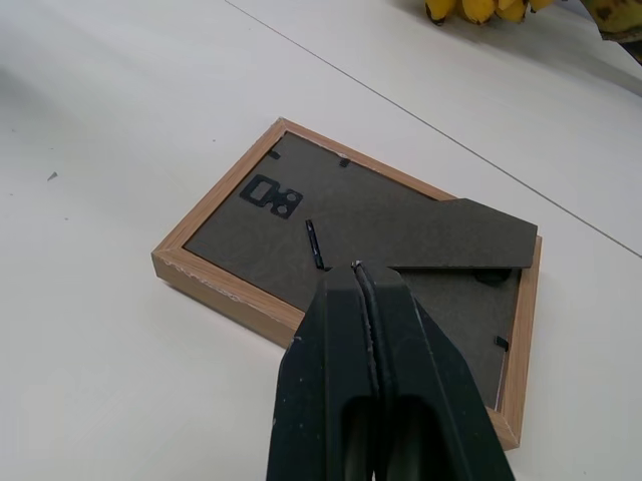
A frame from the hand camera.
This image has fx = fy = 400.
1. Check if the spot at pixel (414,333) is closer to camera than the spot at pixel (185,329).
yes
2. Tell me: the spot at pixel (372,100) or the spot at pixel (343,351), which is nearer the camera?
the spot at pixel (343,351)
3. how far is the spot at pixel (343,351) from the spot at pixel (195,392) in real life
12.0cm
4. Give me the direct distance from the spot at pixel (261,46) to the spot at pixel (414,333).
32.8cm
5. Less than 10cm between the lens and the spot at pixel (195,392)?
no
